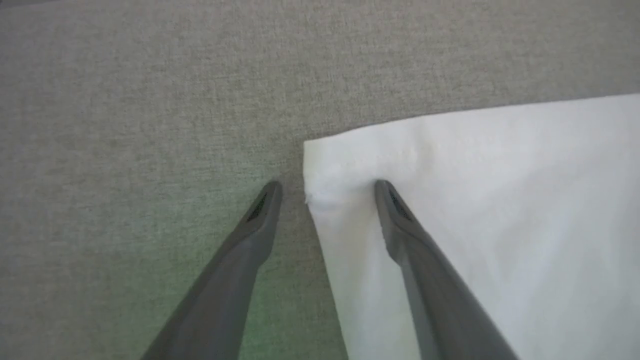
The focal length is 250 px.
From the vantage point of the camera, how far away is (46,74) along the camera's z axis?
0.107 meters
